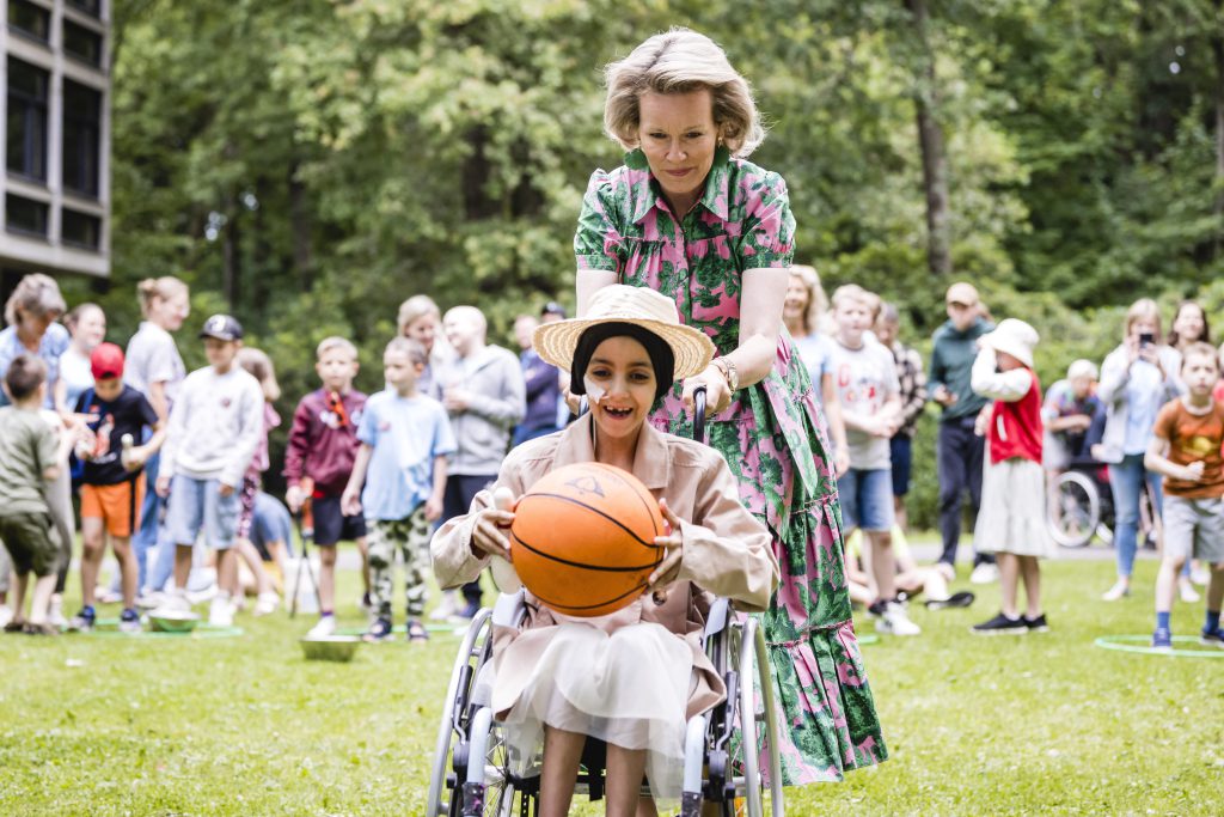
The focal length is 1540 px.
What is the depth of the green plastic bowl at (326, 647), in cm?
932.0
